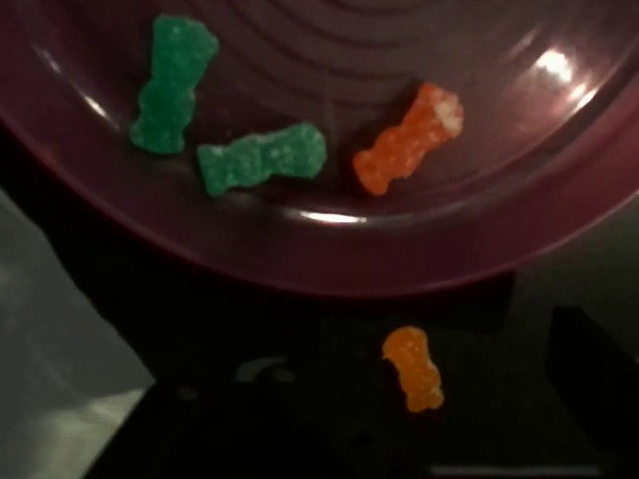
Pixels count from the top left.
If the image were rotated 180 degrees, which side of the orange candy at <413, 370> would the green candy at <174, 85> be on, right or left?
right
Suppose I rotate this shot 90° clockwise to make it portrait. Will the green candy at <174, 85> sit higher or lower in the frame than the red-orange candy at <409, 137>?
higher
